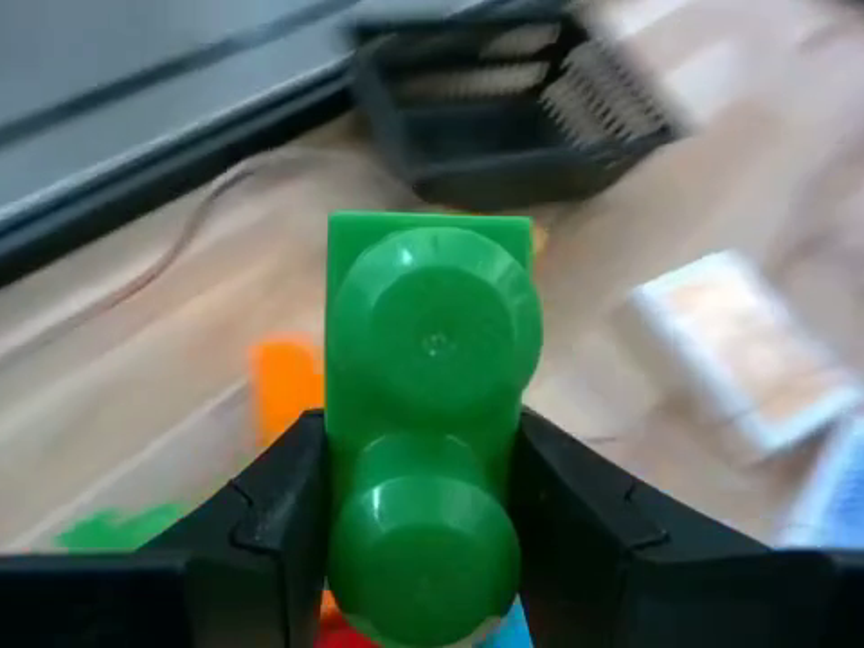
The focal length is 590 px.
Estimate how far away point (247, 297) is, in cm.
26.7
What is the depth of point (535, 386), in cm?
26.3
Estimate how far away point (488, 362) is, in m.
0.072
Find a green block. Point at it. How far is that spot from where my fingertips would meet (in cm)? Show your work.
Where the fingertips would meet: at (415, 432), depth ≈ 11.0 cm
Green block: at (434, 305), depth ≈ 7.1 cm
Forward = object depth − fingertip depth = 7.1 − 11.0 = -3.9 cm
Right of the fingertips ≈ -0.1 cm
Down from the fingertips ≈ -2.2 cm
Total distance = √(forward² + right² + down²) = √((-3.9)² + (-0.1)² + (-2.2)²) = 4.5 cm
